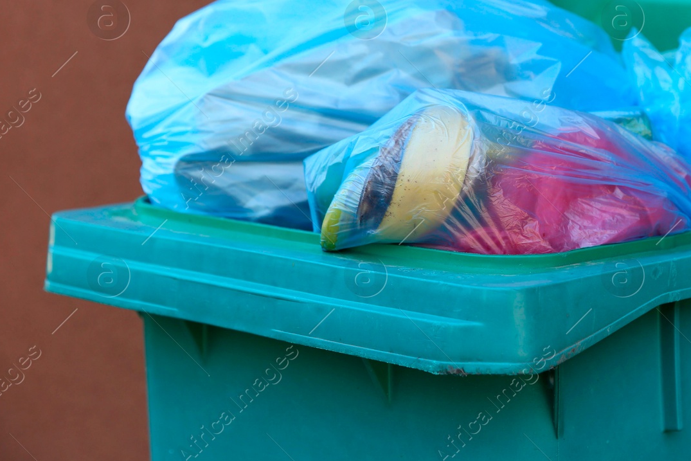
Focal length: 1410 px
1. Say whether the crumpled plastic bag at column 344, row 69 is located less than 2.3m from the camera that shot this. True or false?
true
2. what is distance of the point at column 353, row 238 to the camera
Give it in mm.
approx. 979mm
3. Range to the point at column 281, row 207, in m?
approx. 1.123m
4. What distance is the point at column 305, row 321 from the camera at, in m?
approx. 0.979m
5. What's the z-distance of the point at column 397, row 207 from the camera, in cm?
approx. 96.4cm
